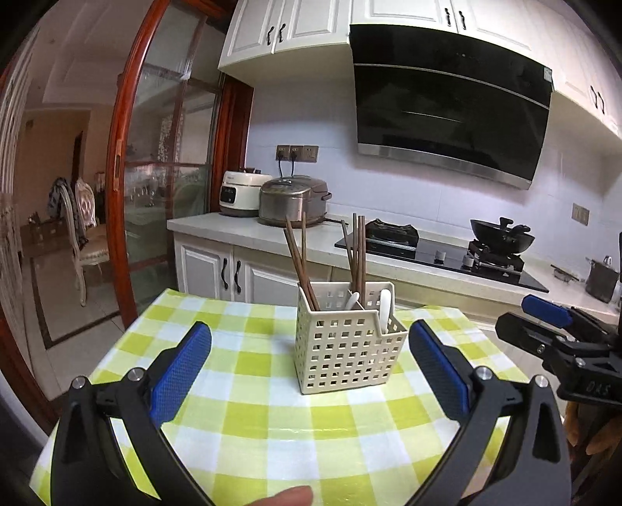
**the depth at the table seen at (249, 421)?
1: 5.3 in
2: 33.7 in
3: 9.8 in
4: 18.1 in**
3

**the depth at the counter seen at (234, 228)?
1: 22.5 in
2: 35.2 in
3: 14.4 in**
2

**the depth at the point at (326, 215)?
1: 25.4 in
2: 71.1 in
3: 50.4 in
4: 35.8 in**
3

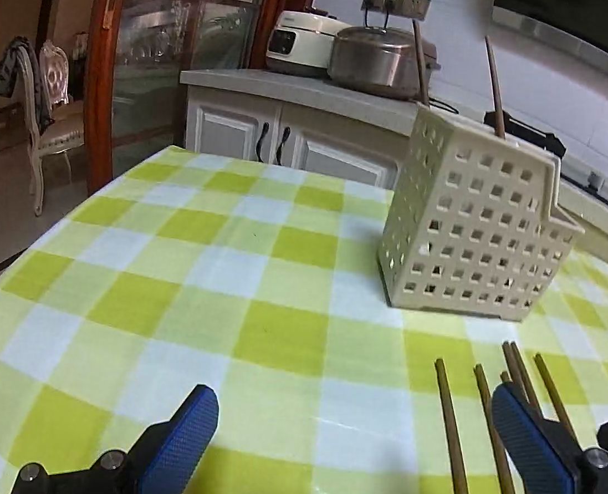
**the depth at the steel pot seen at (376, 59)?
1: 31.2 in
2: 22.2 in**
1

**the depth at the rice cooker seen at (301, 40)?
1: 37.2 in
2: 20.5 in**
1

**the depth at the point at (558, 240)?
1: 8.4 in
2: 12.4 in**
1

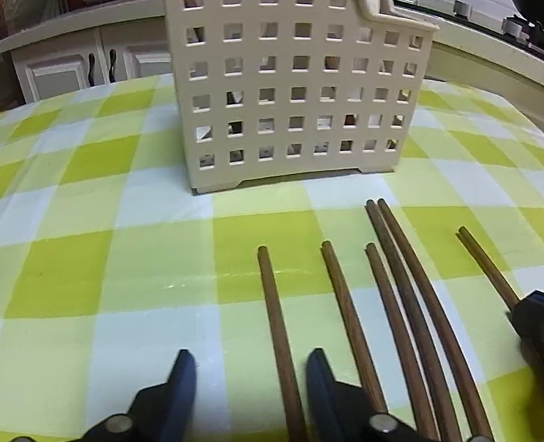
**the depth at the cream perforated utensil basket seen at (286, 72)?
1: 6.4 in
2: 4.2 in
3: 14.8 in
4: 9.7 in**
1

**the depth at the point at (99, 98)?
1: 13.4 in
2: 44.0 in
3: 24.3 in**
1

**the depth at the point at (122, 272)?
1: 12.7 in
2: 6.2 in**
2

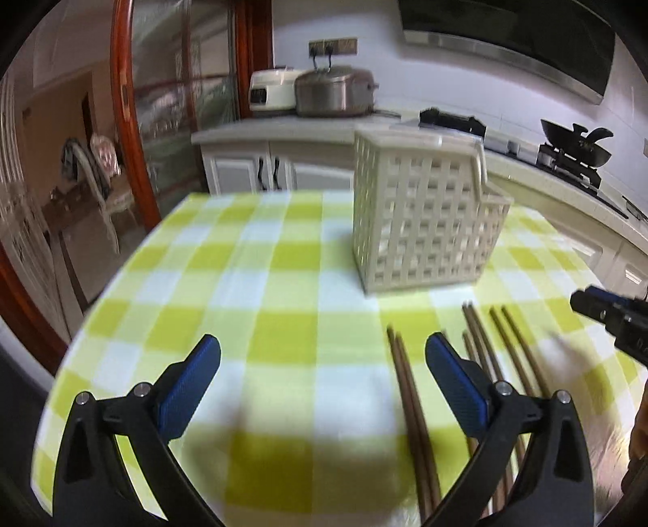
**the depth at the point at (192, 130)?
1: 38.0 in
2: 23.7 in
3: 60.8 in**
1

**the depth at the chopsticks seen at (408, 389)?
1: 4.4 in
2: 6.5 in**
2

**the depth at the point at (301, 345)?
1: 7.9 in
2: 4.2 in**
1

